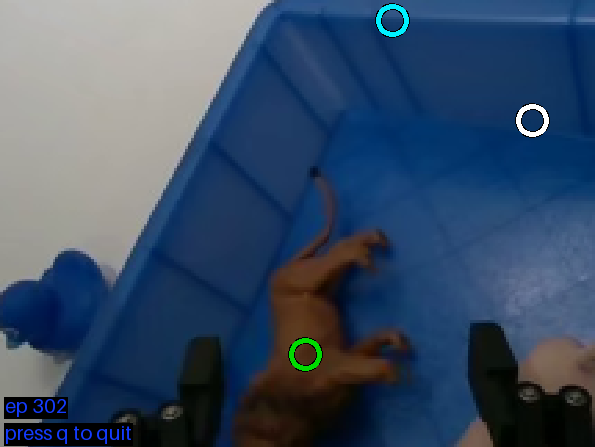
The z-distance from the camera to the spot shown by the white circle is 247 mm.
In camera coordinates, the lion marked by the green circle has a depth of 235 mm.
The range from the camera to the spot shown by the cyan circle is 230 mm.
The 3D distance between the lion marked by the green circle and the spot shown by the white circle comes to 128 mm.
